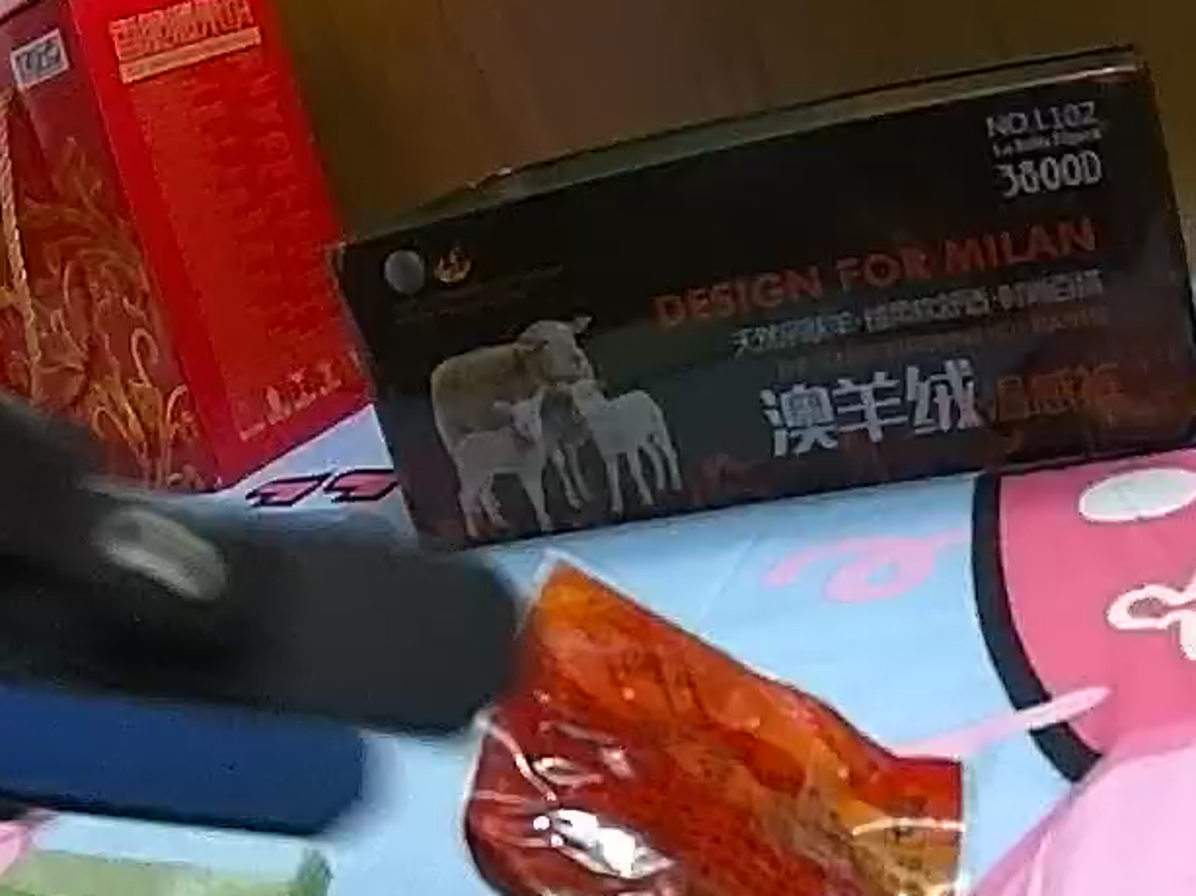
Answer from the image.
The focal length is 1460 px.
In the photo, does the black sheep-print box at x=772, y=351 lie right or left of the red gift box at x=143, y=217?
right
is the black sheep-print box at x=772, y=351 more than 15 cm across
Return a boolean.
false
